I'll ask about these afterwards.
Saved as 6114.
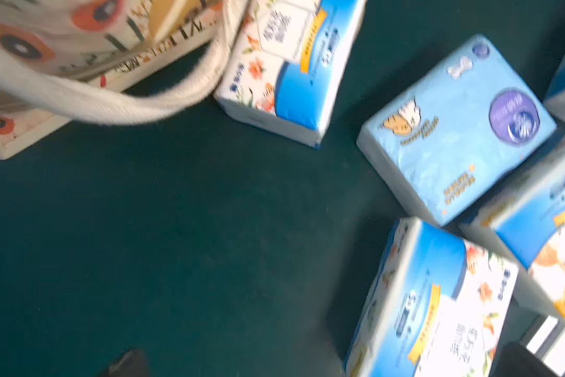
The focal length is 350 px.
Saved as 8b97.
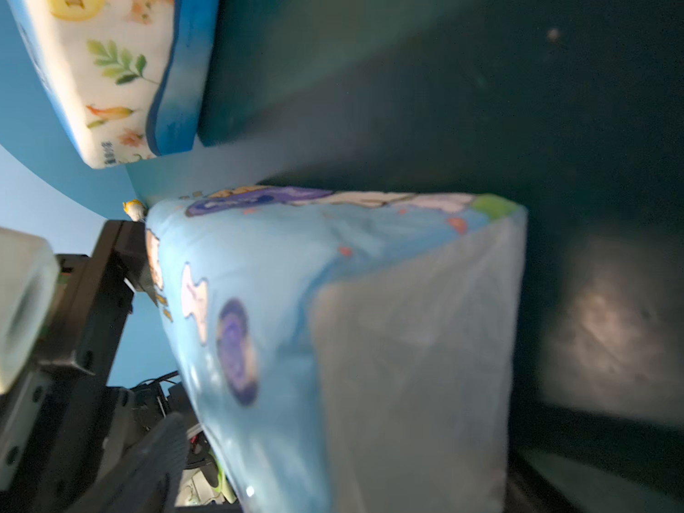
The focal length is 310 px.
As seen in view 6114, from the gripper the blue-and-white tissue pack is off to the right.
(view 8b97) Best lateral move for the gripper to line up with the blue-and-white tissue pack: left.
